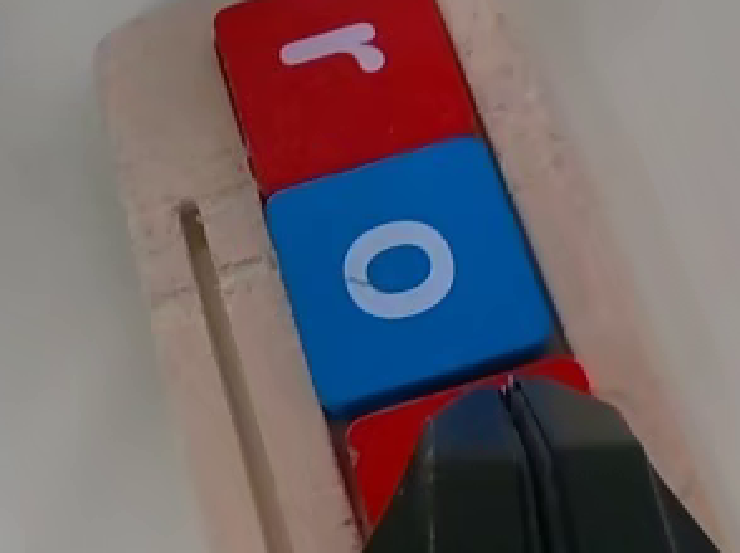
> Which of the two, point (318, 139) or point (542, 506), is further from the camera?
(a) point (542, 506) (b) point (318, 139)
(b) point (318, 139)
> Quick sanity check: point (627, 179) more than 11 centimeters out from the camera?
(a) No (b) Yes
(b) Yes
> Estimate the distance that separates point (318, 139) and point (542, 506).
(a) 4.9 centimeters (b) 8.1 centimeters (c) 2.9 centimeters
(b) 8.1 centimeters
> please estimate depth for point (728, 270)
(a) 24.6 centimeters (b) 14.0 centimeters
(b) 14.0 centimeters
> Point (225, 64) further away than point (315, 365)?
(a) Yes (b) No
(a) Yes
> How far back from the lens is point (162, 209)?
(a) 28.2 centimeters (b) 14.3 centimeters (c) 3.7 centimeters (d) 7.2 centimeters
(b) 14.3 centimeters
